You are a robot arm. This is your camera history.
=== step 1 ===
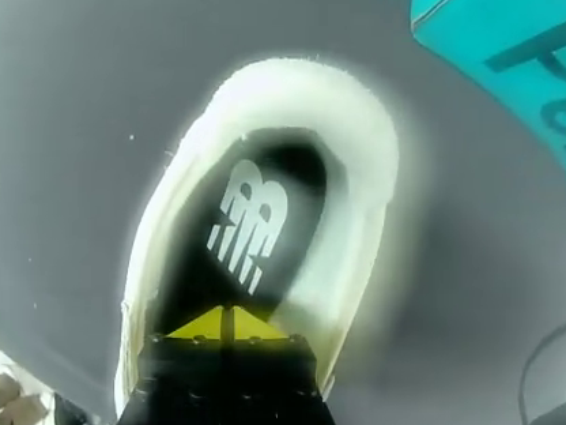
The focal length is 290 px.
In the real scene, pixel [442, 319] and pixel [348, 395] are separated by 3.7 inches, point to point.
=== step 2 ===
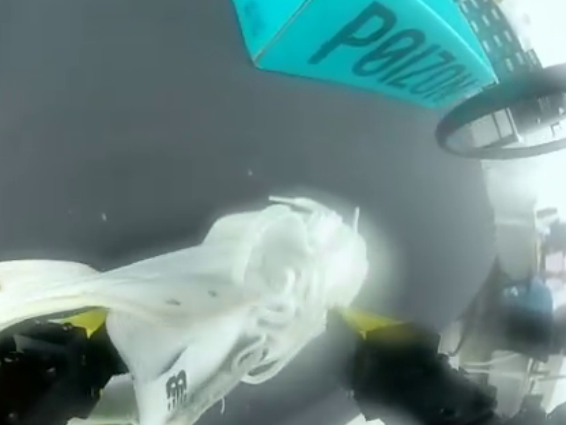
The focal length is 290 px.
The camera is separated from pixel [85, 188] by 6.4 inches.
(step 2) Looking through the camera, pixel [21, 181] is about 5.4 inches away.
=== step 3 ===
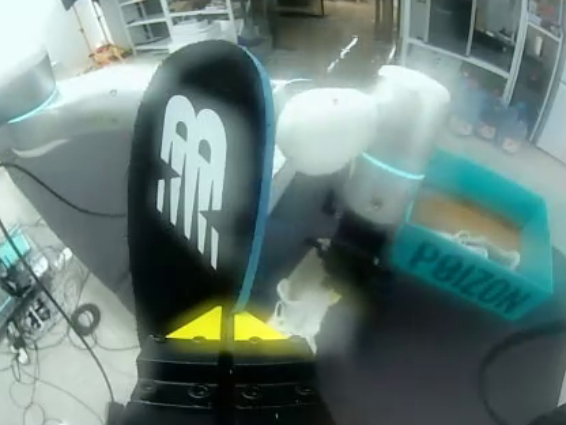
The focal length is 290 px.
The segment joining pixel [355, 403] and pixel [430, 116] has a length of 19.3 inches.
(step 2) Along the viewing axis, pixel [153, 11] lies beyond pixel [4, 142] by 3.1 inches.
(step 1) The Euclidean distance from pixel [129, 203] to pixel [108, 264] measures 1.9 inches.
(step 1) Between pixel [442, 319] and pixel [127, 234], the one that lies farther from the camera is pixel [442, 319].
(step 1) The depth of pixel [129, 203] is 6.4 inches.
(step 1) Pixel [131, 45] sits 5.8 inches from the camera.
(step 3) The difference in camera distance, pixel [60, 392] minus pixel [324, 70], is -80.2 inches.
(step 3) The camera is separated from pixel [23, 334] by 44.4 inches.
